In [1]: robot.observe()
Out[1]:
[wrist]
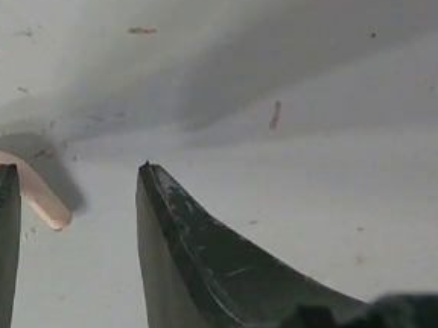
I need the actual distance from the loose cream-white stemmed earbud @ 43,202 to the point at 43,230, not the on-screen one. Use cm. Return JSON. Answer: {"value_cm": 1.3}
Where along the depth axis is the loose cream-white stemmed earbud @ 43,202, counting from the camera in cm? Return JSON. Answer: {"value_cm": 15.9}
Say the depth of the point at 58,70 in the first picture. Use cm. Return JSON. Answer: {"value_cm": 14.5}
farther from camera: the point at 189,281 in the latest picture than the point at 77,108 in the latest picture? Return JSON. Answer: {"value": false}
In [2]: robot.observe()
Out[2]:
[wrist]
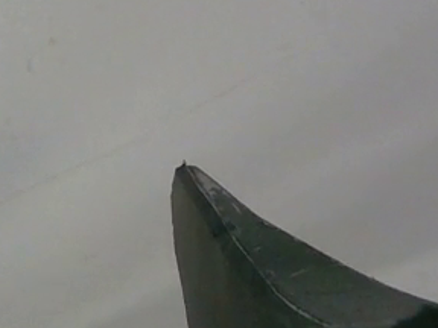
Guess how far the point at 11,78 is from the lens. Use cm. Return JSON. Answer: {"value_cm": 24.6}
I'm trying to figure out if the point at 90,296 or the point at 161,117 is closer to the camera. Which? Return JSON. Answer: {"value": "point at 161,117"}
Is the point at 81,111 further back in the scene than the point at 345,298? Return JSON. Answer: {"value": true}
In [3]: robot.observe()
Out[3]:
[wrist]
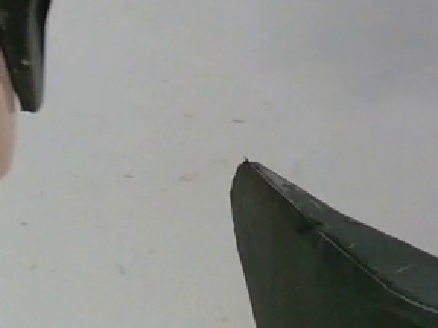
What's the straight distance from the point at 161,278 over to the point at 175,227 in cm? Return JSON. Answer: {"value_cm": 2.8}
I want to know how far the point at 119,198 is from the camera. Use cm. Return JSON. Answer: {"value_cm": 34.2}
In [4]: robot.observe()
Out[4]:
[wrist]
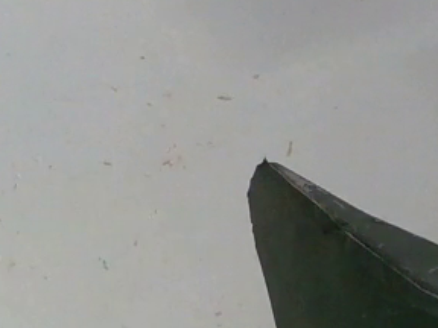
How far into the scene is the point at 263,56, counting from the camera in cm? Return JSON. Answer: {"value_cm": 30.8}
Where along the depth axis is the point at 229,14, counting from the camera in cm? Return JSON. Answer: {"value_cm": 30.5}
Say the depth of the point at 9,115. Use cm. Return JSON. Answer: {"value_cm": 30.5}
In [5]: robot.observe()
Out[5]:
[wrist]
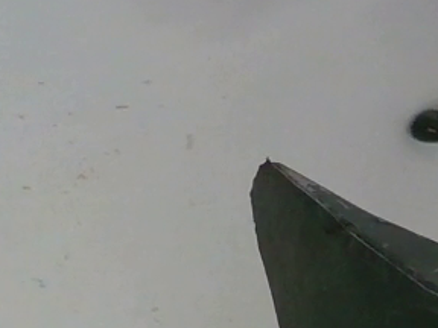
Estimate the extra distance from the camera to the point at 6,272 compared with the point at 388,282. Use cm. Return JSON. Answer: {"value_cm": 23.0}
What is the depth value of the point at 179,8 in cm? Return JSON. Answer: {"value_cm": 32.2}
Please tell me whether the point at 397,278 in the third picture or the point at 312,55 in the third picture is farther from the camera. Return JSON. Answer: {"value": "point at 312,55 in the third picture"}
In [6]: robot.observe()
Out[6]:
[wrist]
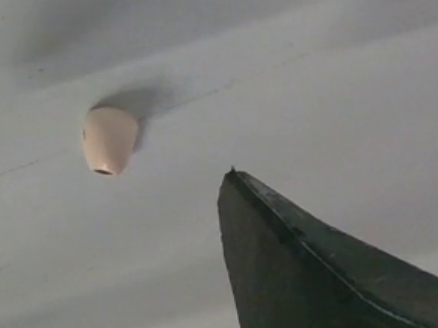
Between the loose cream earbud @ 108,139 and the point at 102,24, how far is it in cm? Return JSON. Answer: {"value_cm": 3.6}
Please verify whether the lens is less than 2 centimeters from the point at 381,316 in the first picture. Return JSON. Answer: {"value": false}
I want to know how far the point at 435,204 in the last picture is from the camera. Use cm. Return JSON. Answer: {"value_cm": 29.5}
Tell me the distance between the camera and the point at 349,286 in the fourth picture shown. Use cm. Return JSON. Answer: {"value_cm": 10.4}
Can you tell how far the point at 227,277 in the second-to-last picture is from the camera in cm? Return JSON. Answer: {"value_cm": 33.5}
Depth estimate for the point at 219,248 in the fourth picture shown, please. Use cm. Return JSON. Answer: {"value_cm": 31.8}
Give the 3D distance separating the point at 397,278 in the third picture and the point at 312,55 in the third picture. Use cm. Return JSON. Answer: {"value_cm": 26.4}
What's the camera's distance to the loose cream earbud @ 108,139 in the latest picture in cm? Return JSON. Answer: {"value_cm": 17.1}
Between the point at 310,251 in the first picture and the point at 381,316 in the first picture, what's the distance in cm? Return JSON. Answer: {"value_cm": 14.2}
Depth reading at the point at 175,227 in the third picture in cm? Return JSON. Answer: {"value_cm": 34.5}
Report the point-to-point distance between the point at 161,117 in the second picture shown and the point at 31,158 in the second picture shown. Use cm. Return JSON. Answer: {"value_cm": 6.1}
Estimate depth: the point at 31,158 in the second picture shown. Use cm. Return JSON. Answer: {"value_cm": 28.0}
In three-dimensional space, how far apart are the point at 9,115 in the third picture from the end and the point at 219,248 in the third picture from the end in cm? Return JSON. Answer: {"value_cm": 11.8}
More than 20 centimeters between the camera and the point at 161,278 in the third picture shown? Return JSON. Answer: {"value": true}
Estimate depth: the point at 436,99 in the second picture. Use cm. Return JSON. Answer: {"value_cm": 37.2}
